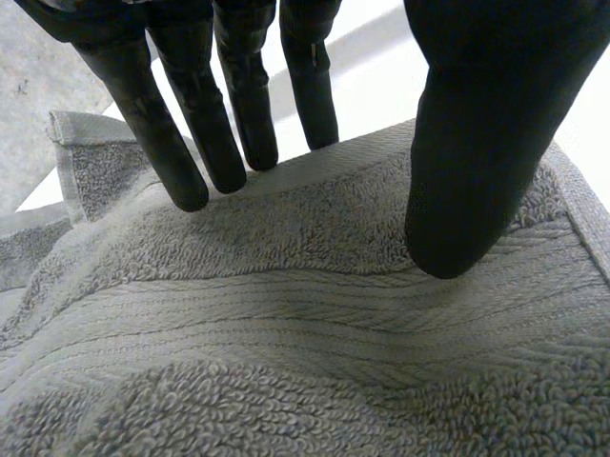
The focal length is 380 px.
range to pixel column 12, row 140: 57.4 centimetres
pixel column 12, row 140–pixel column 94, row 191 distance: 52.7 centimetres
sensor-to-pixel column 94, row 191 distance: 19.3 centimetres
